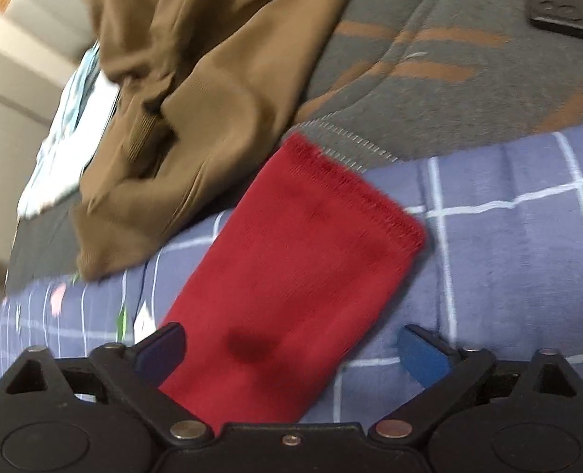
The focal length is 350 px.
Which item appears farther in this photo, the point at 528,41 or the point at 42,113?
the point at 42,113

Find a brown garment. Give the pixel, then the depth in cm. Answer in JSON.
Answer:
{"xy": [204, 61], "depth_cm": 27.2}

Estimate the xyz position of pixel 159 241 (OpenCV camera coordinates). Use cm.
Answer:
(-9.2, 0.3, 23.3)

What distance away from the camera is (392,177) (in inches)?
6.03

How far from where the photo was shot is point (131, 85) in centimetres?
41.0

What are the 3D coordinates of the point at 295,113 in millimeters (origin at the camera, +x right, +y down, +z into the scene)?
(3, -94, 256)

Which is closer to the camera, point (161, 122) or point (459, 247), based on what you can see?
point (459, 247)

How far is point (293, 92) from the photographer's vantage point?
0.831 ft

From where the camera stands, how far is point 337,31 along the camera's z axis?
26.4 centimetres

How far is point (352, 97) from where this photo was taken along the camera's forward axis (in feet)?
0.75

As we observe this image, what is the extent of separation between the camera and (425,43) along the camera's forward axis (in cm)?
20.9

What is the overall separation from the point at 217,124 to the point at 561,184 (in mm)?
240

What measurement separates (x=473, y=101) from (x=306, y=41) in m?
0.16

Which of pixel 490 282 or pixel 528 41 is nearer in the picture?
pixel 490 282

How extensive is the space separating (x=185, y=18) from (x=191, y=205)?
23.1cm

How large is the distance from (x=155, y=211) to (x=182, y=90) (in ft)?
0.42

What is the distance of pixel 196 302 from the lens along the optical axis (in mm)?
182

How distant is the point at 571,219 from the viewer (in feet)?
0.34
